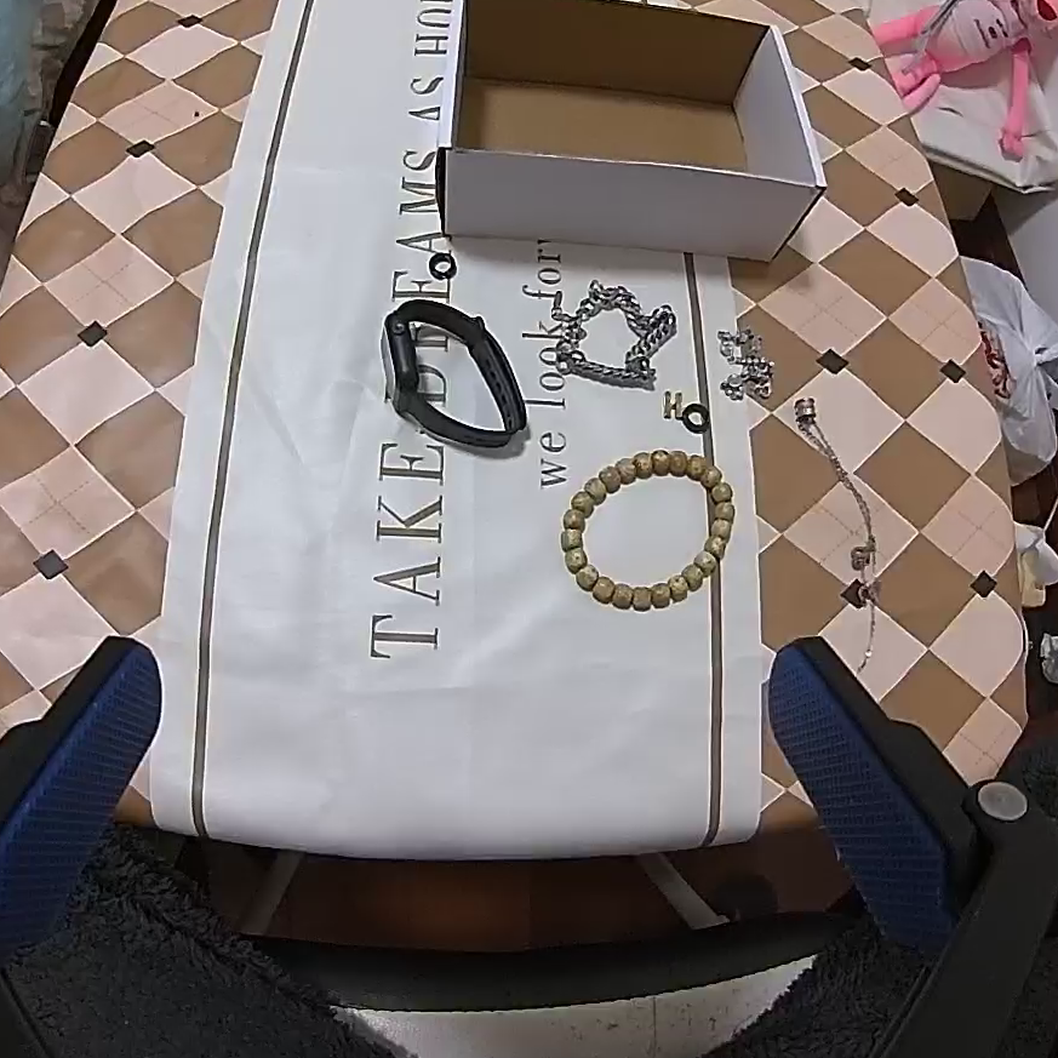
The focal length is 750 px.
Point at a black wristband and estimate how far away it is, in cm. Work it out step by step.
Position in the image: (396, 338)
Opposite edges: (415, 300), (477, 447)
Apparent size = √((477 - 415)² + (447 - 300)²) = 160 px
Physical size ≈ 7.3 cm
Distance = focal length × physical size / apparent size = 750 × 7.3 / 160 = 34.2 cm
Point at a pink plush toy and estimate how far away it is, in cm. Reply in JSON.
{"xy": [1010, 10], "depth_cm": 62.7}
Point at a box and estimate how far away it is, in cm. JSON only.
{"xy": [619, 125], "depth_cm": 39.6}
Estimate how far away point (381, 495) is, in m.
0.326
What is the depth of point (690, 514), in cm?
32.6
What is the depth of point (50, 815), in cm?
7.2
